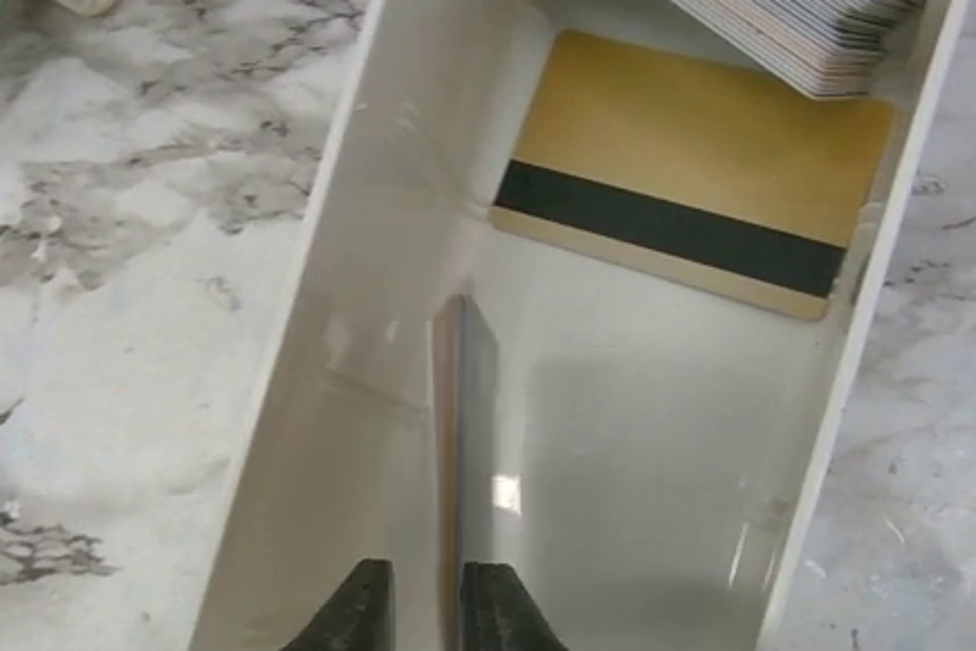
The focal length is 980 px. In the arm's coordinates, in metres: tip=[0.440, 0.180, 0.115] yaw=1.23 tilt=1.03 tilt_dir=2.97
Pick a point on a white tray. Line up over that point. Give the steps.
White tray: pixel (669, 389)
Spot straight below the gripper: (548, 584)
Error right in the image: about 0.031 m
Error up in the image: about 0.047 m
Image right, in the arm's axes = (cos(yaw), sin(yaw)) = (cos(1.23), sin(1.23)) = (0.334, 0.942)
Image up, in the arm's axes = (-sin(yaw), cos(yaw)) = (-0.942, 0.334)
Move = error right * image right + error up * image up = 0.031 * (0.334, 0.942) + 0.047 * (-0.942, 0.334) = (-0.034, 0.045) m
Target = tip + move = (0.440, 0.180) + (-0.034, 0.045) = (0.406, 0.225) m
Distance to move = sqrt((-0.034)^2 + 0.045^2) = 0.056 m
Lined up before moving (within 0.02 m)? 0.056 >= 0.02, so no
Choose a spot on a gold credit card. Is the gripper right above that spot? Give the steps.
Gold credit card: pixel (689, 173)
Spot straight below the gripper: (548, 584)
Error right in the image: about 0.037 m
Error up in the image: about 0.099 m
Image right, in the arm's axes = (cos(yaw), sin(yaw)) = (cos(1.23), sin(1.23)) = (0.334, 0.942)
Image up, in the arm's axes = (-sin(yaw), cos(yaw)) = (-0.942, 0.334)
Move = error right * image right + error up * image up = 0.037 * (0.334, 0.942) + 0.099 * (-0.942, 0.334) = (-0.081, 0.068) m
Target = tip + move = (0.440, 0.180) + (-0.081, 0.068) = (0.359, 0.248) m
Distance to move = sqrt((-0.081)^2 + 0.068^2) = 0.106 m
Lined up (within 0.02 m)? 0.106 >= 0.02, so no
